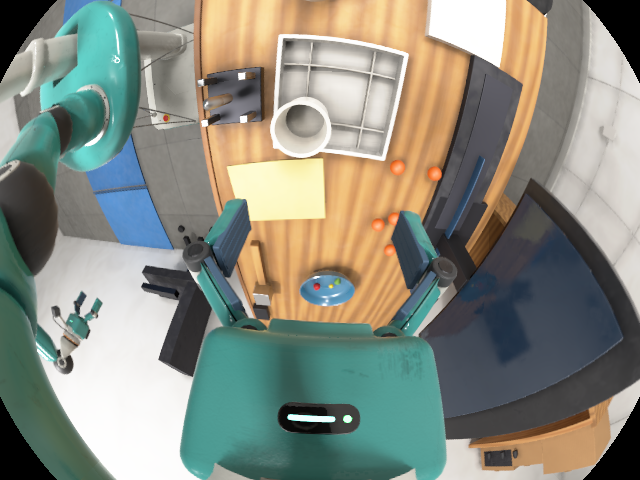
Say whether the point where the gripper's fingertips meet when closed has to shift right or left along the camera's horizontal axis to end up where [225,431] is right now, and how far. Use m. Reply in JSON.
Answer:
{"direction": "left", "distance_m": 0.024}

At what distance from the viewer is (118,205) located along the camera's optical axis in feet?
4.396

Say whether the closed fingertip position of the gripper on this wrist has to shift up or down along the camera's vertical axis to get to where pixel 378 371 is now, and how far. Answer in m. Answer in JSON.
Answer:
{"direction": "down", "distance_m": 0.048}

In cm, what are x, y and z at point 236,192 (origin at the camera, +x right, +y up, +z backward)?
(-20.2, 11.5, -48.5)

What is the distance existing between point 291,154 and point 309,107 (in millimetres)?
107

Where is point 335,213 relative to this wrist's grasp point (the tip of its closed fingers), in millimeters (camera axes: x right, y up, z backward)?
(37, 53, -399)

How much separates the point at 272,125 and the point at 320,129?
11.2 cm

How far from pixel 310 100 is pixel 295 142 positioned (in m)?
0.080

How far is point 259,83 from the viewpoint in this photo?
0.998 feet

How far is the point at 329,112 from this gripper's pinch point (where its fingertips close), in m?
0.323

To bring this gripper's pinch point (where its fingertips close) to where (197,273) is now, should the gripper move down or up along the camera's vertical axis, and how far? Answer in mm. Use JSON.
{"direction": "down", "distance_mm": 30}

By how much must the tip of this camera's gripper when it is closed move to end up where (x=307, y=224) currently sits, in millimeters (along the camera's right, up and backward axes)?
(-35, 27, -425)

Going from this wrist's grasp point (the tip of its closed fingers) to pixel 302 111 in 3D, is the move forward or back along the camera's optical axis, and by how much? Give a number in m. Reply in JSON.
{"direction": "forward", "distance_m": 0.200}

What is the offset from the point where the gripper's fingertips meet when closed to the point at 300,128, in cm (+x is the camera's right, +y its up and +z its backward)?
(-3.8, 19.1, -22.2)

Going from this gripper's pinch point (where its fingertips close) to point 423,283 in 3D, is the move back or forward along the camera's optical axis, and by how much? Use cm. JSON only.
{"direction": "back", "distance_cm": 5.0}

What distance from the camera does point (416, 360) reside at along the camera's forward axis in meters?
0.049

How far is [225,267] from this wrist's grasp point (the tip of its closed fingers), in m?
0.066

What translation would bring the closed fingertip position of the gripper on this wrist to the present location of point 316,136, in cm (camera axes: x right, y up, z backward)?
(-0.8, 17.1, -21.8)

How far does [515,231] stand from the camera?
28.3 centimetres

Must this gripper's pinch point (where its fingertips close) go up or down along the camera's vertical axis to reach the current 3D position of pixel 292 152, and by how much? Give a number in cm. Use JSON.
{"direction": "up", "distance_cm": 12.1}
